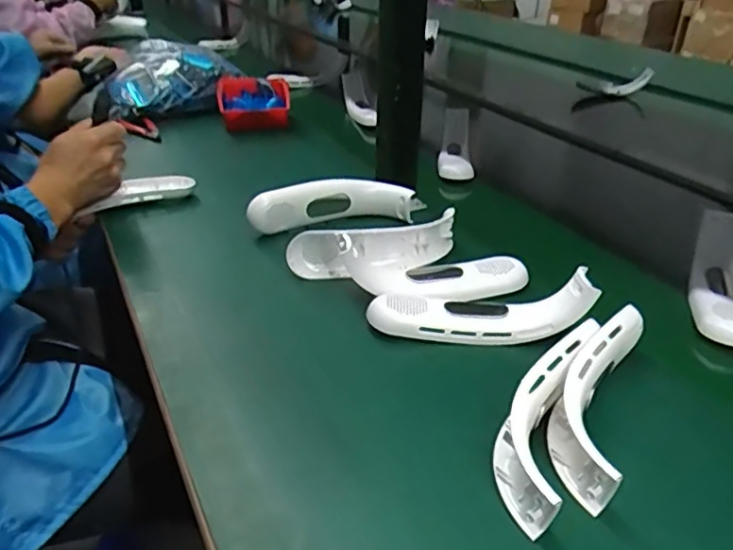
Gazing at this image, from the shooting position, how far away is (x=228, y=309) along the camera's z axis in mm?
589

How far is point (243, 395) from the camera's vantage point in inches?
19.36

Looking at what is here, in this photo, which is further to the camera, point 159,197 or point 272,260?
point 159,197

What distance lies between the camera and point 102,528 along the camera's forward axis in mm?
749

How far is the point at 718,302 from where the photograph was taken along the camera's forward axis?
57.8cm

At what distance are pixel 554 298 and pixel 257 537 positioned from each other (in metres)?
0.33

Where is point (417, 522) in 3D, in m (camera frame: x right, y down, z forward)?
(0.034, 0.161, 0.391)

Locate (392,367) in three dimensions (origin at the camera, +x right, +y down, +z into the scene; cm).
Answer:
(2.3, 8.0, 52.3)

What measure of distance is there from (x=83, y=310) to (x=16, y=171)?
0.45m

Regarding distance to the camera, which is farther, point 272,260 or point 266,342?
point 272,260

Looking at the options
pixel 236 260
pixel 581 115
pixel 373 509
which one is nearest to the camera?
pixel 373 509

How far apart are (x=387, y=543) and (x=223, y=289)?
1.107ft

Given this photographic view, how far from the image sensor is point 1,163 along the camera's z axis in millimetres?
1103

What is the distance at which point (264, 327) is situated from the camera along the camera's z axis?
57.4 centimetres

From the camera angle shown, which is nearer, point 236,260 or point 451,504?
point 451,504

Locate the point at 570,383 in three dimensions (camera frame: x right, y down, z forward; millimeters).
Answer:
(145, 77, 427)

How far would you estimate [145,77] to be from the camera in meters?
1.15

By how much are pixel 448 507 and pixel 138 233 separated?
0.49 m

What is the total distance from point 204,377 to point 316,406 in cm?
9.8

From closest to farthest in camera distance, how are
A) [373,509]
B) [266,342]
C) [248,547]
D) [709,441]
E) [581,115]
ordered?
[248,547], [373,509], [709,441], [266,342], [581,115]

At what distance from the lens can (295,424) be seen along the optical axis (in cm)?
46.8

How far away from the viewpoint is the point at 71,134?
694mm

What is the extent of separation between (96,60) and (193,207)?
514 mm
